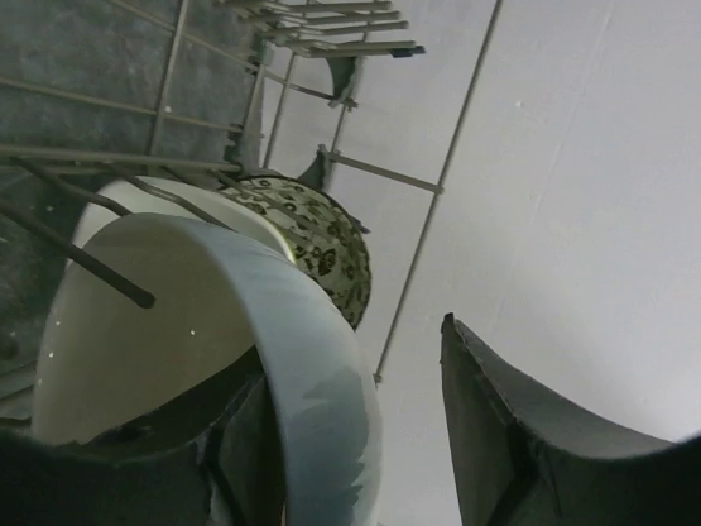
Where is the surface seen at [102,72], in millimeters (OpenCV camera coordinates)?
(-119, -92, 269)

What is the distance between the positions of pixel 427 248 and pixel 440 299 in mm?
55

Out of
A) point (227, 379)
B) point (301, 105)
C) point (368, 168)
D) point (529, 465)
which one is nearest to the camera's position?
point (529, 465)

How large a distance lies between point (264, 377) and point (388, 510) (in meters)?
0.671

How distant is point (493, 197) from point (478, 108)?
76mm

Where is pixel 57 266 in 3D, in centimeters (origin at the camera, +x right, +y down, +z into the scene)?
(-14.7, 0.2, 28.0)

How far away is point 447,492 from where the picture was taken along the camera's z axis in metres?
0.649

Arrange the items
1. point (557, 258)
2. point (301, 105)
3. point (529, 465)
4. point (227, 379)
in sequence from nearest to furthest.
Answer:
point (529, 465)
point (227, 379)
point (301, 105)
point (557, 258)

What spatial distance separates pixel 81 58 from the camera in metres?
0.254

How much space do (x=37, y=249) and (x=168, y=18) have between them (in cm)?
14.1

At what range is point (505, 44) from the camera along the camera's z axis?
39.3 centimetres

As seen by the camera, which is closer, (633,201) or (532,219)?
(633,201)

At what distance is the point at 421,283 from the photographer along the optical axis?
1.700 ft

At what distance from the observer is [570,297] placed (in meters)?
0.477

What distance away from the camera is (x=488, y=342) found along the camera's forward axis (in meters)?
0.527

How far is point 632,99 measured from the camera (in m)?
0.384

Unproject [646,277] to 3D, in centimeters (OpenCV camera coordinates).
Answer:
(24.9, 1.2, 44.6)

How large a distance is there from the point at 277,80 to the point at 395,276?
0.693 feet

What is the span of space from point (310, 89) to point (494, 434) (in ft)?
1.182

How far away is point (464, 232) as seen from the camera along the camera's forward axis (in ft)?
1.571

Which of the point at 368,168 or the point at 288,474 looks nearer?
the point at 288,474

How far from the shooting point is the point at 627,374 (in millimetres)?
496
